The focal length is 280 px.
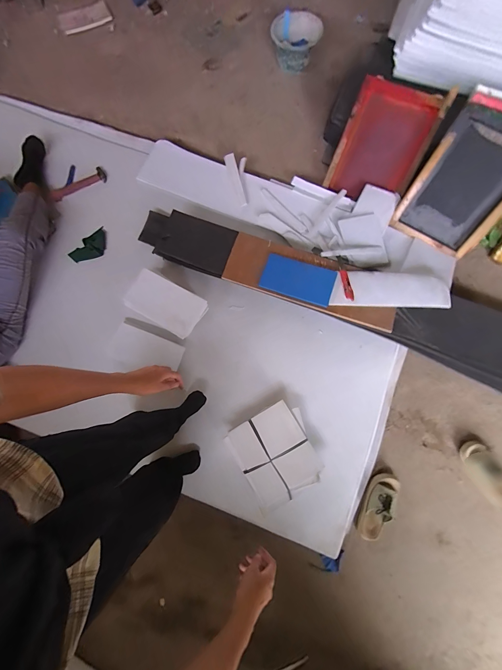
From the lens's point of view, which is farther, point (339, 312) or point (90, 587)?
point (339, 312)

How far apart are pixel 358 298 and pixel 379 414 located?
457mm

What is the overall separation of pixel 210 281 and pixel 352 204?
0.76 m

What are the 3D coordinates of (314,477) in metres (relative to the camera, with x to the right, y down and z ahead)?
(0.224, 0.504, 0.997)

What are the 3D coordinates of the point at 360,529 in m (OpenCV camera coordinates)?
(0.399, 0.708, 1.021)

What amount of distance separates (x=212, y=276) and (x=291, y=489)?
876 mm

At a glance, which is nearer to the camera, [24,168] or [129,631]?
[129,631]

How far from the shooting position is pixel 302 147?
147.3 centimetres

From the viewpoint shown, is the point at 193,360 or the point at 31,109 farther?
the point at 31,109

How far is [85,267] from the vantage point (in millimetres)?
1251

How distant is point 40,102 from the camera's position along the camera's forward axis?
1.46m

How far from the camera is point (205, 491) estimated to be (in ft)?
3.38

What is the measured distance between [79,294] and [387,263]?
53.17 inches

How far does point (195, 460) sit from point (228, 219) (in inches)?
38.88

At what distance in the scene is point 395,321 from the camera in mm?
1116

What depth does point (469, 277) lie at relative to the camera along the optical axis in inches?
50.40

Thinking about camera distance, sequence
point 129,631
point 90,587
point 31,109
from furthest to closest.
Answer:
point 31,109, point 129,631, point 90,587

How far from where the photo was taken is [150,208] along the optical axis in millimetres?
1264

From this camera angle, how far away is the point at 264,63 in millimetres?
1526

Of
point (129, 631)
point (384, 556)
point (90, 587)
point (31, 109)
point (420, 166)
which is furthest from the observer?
point (31, 109)

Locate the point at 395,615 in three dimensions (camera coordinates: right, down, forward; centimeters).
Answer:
(52.4, 101.7, 101.9)

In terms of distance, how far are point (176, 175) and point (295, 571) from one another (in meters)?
1.88

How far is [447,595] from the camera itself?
101.8cm
